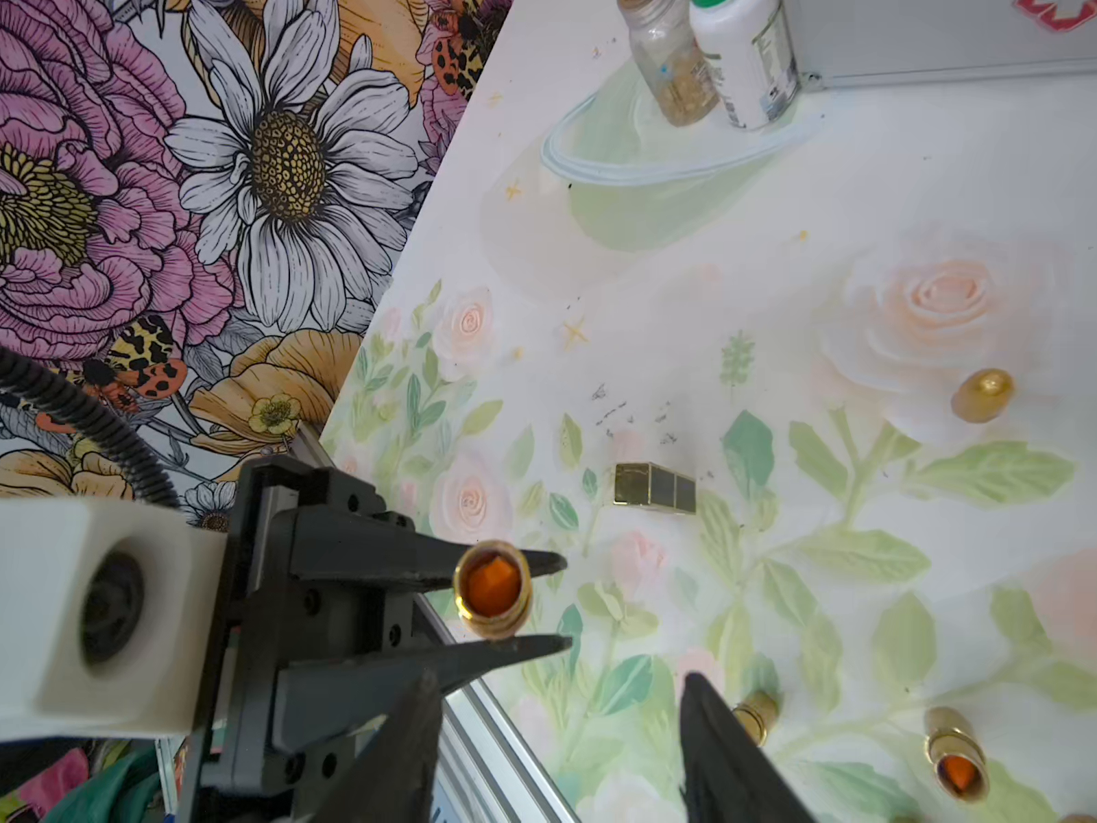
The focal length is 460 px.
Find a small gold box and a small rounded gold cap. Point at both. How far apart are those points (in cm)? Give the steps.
Small gold box: pixel (649, 487), depth ≈ 25.5 cm
Small rounded gold cap: pixel (983, 396), depth ≈ 21.4 cm
Difference across the image ≈ 15.4 cm
Depth difference = 25.5 − 21.4 = 4.1 cm
Distance = √(difference across the image² + depth difference²) = √(15.4² + 4.1²) = 15.9 cm
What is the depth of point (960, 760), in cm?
18.0
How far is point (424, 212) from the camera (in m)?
0.58
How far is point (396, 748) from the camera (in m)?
0.07
